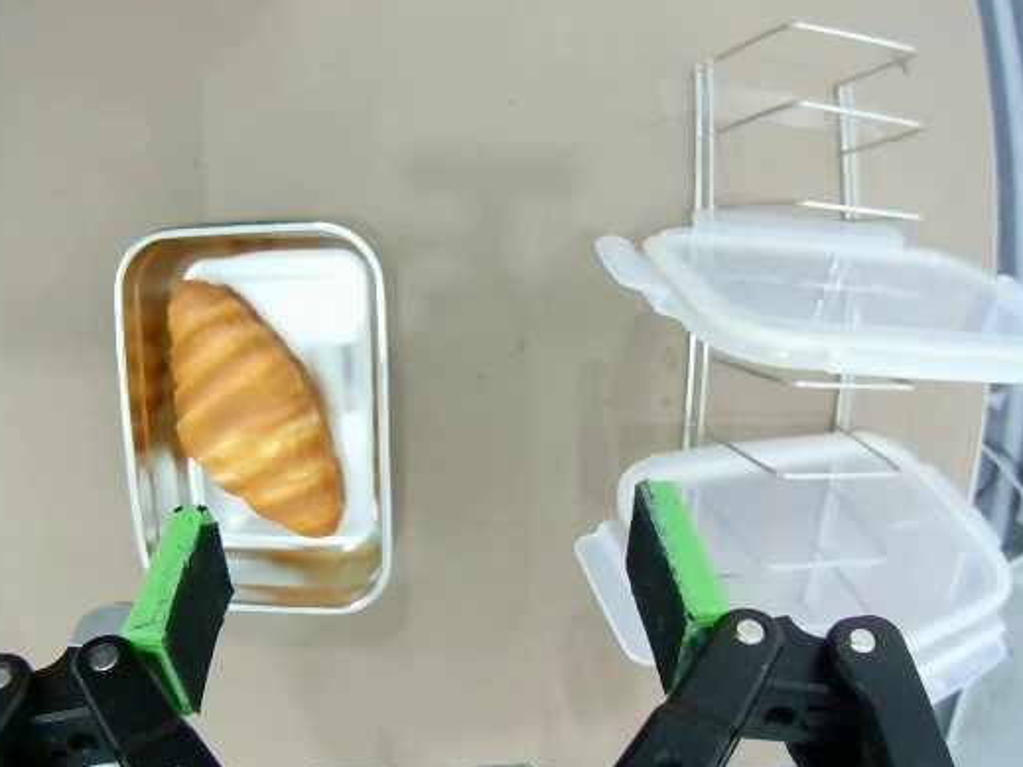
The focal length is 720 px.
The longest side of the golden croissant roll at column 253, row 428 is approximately 0.122m.
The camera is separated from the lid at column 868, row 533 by 0.283m.
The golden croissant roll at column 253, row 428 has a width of 0.068m.
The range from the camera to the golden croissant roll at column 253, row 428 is 0.329m.
